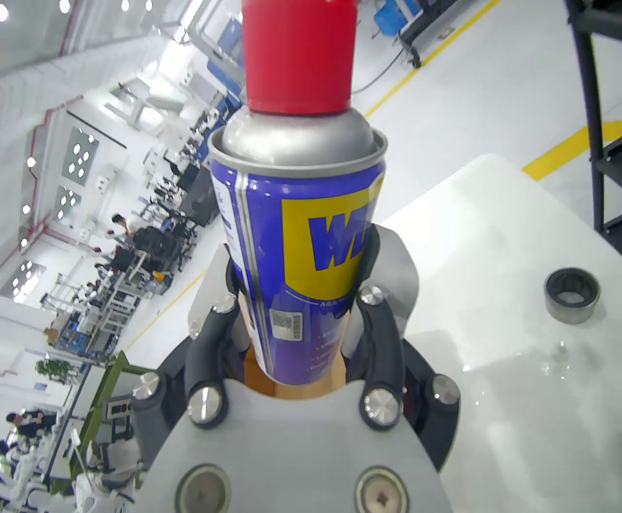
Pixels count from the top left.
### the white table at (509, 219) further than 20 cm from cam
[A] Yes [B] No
[A] Yes

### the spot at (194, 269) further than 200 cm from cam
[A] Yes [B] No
[A] Yes

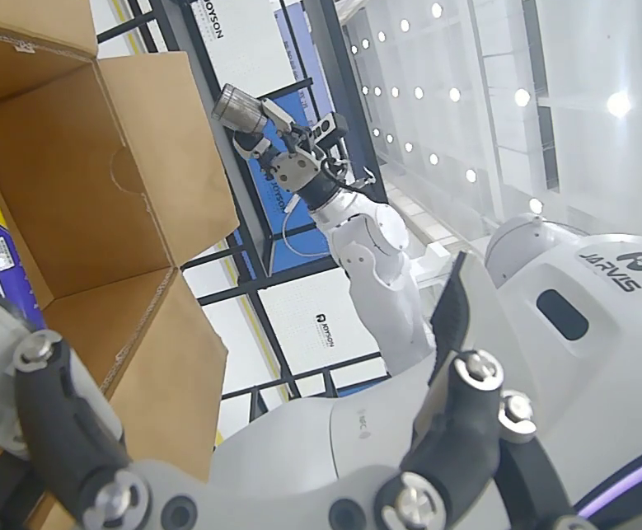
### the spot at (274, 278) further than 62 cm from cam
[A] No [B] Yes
[B] Yes

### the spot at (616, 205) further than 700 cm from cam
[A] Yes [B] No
[B] No

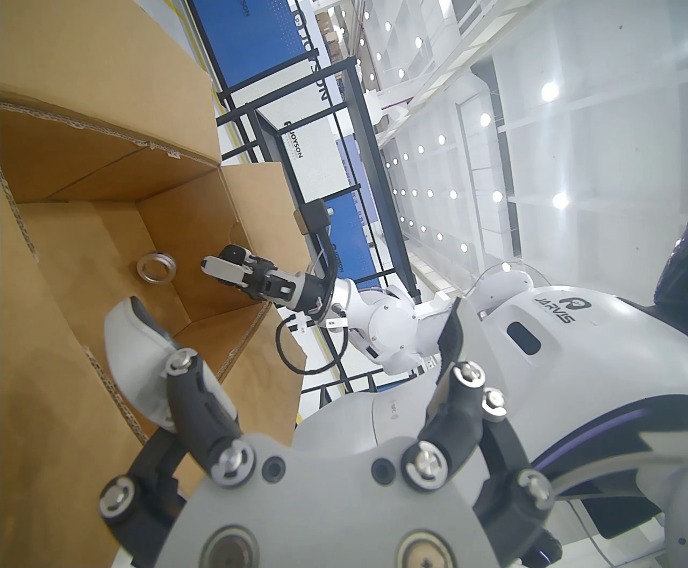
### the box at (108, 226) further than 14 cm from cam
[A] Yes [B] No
[A] Yes

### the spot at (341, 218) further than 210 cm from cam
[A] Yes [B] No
[A] Yes

